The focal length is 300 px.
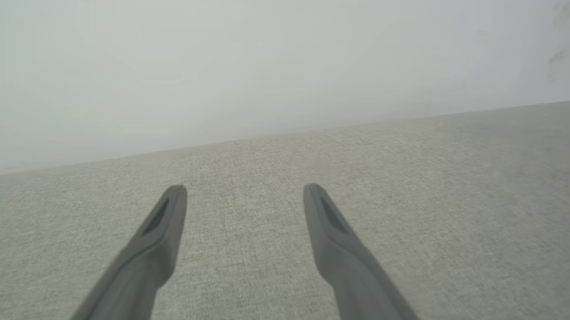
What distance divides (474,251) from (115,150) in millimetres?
516

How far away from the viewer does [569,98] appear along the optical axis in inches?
27.00

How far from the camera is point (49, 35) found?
0.392 m

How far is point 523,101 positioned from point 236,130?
609 mm

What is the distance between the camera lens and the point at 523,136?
0.327 m

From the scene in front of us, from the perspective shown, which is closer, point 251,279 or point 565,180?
point 251,279

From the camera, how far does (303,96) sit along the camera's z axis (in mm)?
531

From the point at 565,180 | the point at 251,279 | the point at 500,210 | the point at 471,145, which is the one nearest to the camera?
the point at 251,279

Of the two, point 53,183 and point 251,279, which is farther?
point 53,183

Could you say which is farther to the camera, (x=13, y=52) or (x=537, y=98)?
(x=537, y=98)

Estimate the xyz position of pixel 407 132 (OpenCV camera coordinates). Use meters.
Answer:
(0.139, -0.031, 0.349)

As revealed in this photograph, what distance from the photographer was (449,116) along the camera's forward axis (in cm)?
40.1

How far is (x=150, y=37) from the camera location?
1.400 feet

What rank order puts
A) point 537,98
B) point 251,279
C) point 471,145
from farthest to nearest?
point 537,98, point 471,145, point 251,279

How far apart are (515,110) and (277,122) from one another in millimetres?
344

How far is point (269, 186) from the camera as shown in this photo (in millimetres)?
247

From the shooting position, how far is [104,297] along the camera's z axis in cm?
6.1

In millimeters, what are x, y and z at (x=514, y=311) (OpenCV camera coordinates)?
(114, 75, 149)

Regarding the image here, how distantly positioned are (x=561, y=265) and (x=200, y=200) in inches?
9.17

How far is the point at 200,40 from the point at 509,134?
16.40 inches

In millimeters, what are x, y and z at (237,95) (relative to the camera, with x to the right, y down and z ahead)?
(-80, -110, 500)

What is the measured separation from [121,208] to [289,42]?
370mm

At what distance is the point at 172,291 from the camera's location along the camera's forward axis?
0.156 m
